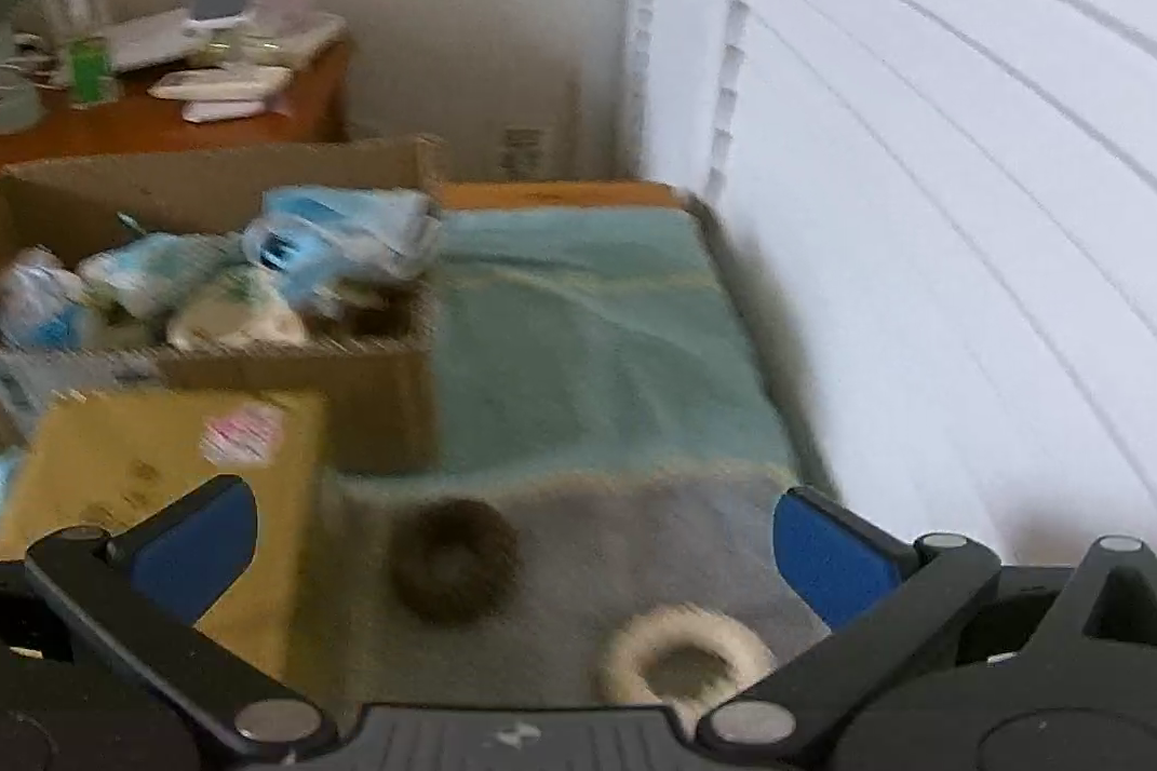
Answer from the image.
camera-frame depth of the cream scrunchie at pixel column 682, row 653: 8.6 inches
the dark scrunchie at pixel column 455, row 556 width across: 1.6 inches
